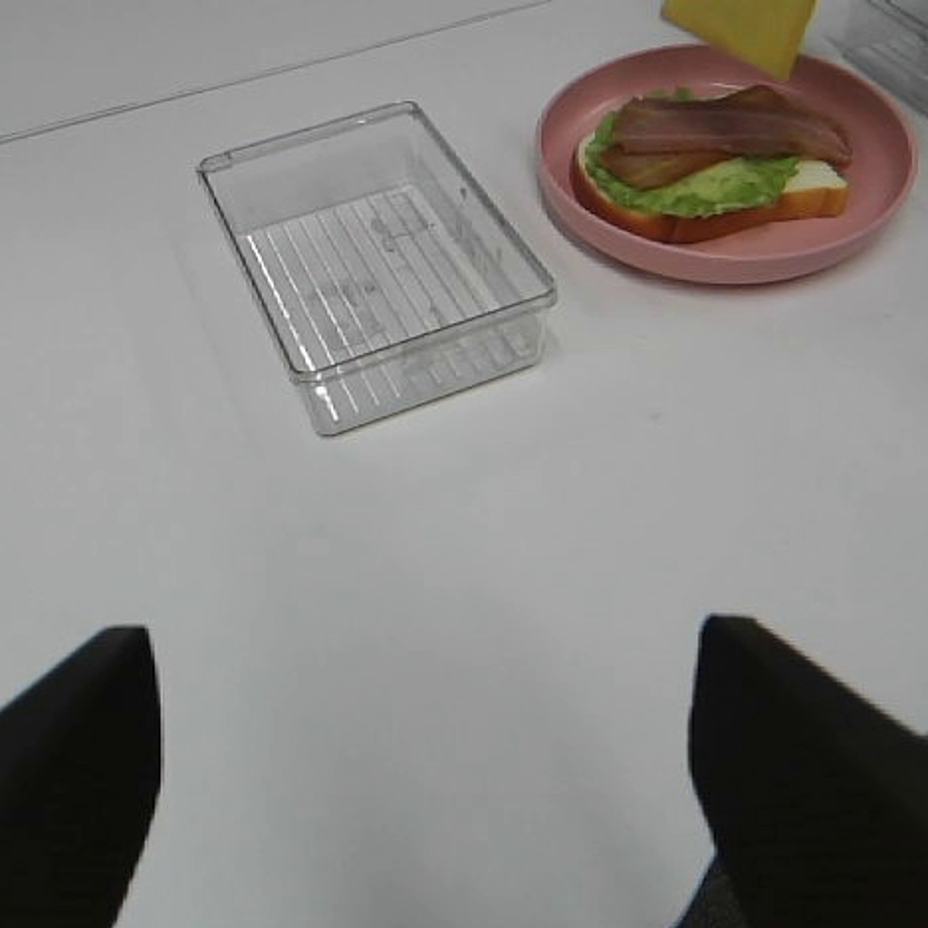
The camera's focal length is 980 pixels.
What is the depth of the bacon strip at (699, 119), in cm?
55.7
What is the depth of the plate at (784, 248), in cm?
52.5
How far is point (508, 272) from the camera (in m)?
0.514
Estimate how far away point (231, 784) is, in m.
0.365
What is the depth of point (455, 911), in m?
0.332
